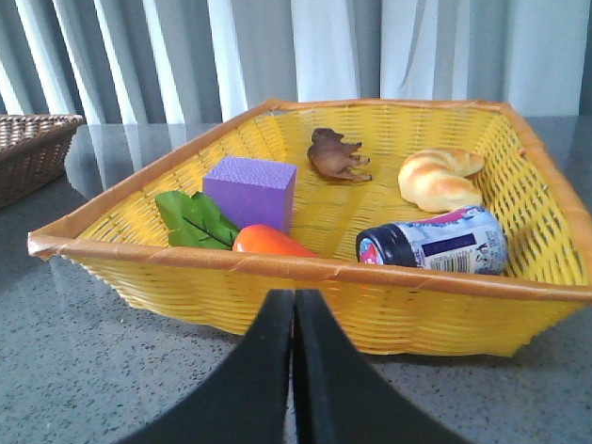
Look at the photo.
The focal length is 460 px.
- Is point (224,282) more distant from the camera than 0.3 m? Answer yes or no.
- no
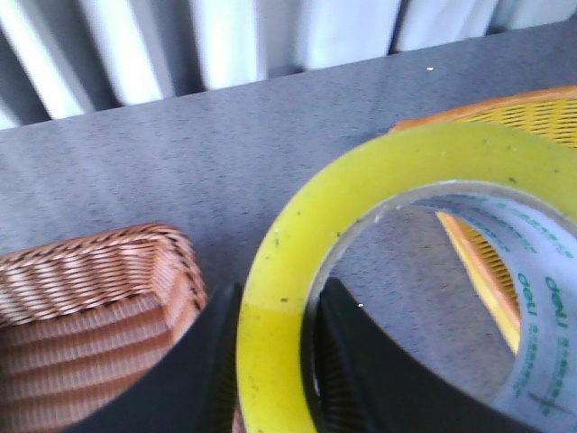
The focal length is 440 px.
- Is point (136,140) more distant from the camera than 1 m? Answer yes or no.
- no
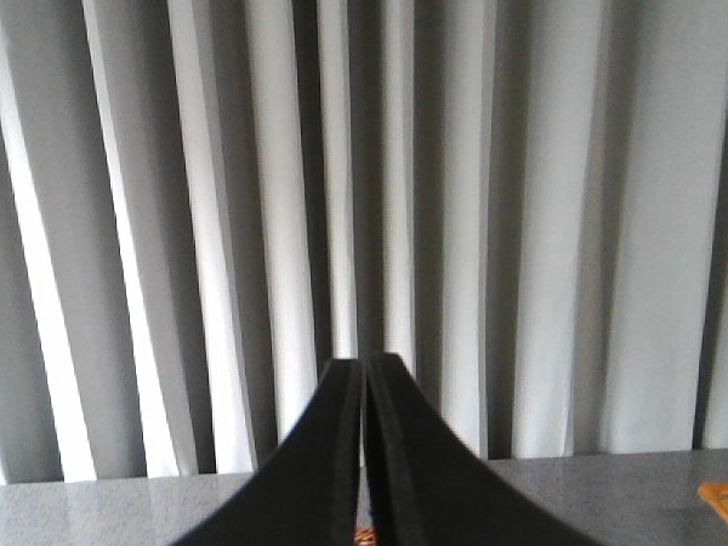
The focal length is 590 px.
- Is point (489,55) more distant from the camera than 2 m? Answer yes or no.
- no
